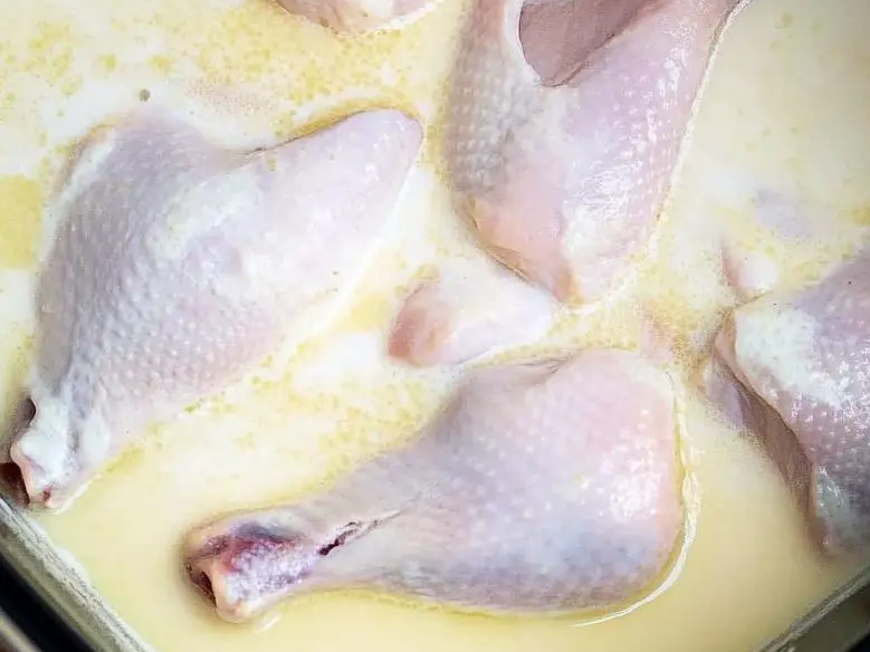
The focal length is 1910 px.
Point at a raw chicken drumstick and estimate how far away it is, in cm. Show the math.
Location: (481, 502)
Edge pixels: (197, 581), (677, 451)
Size in pixels = √((677 - 197)² + (581 - 451)²) = 497 px
Actual size ≈ 13.0 cm
Distance from the camera = focal length · actual size / size in pixels = 1910 · 13.0 / 497 = 50.0 cm
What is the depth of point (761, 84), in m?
0.529
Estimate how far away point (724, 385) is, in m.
0.517
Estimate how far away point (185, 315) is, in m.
0.499
